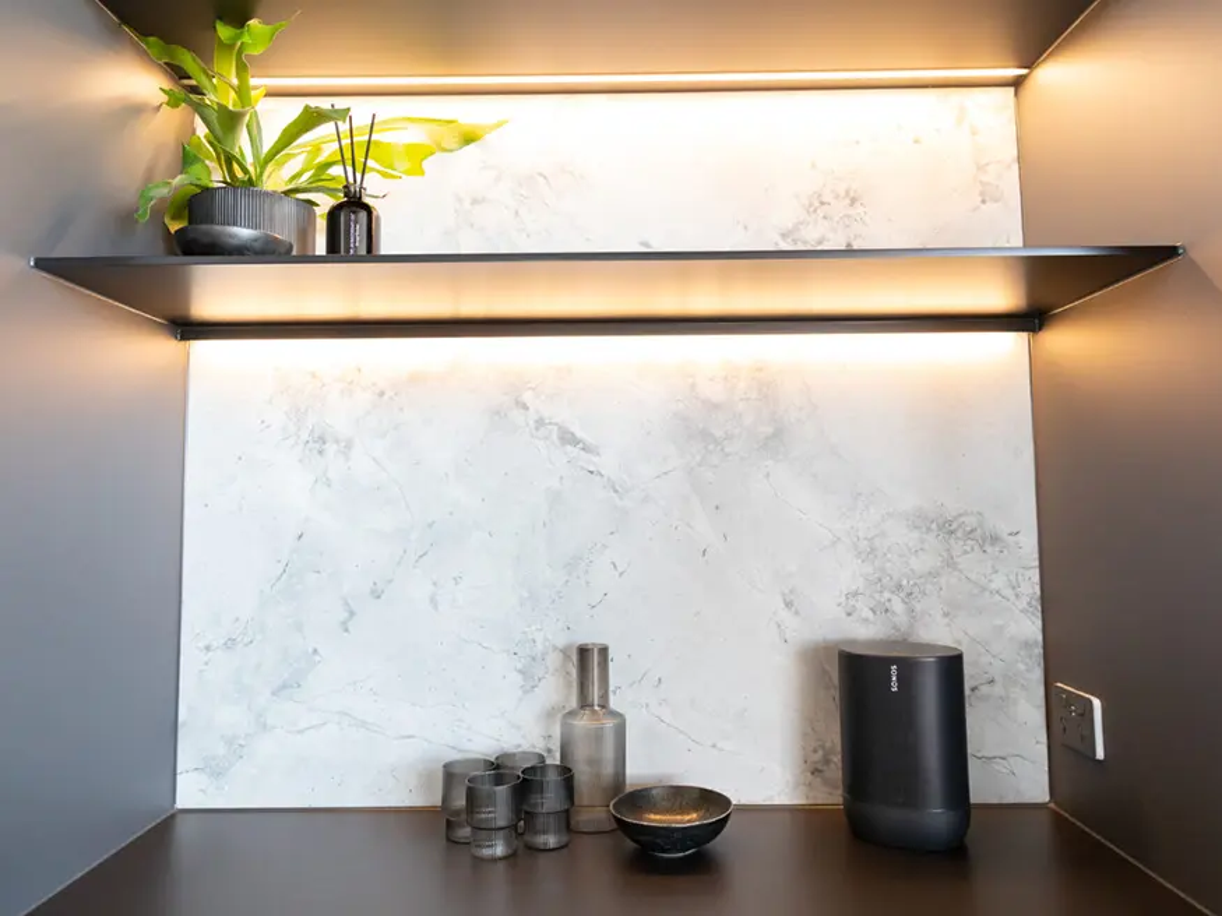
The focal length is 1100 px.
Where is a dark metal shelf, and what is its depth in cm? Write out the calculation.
Position in the image: (611, 288)
Edges: (32, 263), (1180, 254)
Span in the image = √((1180 − 32)² + (263 − 254)²) = 1148 px
Actual span ≈ 123.1 cm
Depth = focal length × actual span / span in the image = 1100 × 123.1 / 1148 = 118.0 cm
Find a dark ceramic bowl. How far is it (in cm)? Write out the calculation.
Position in the image: (672, 818)
Edges: (615, 818), (729, 817)
Span in the image = √((729 − 615)² + (818 − 817)²) = 114 px
Actual span ≈ 12.2 cm
Depth = focal length × actual span / span in the image = 1100 × 12.2 / 114 = 117.7 cm
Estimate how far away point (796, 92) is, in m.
1.368
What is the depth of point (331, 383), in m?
1.333
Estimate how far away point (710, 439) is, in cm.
132.1
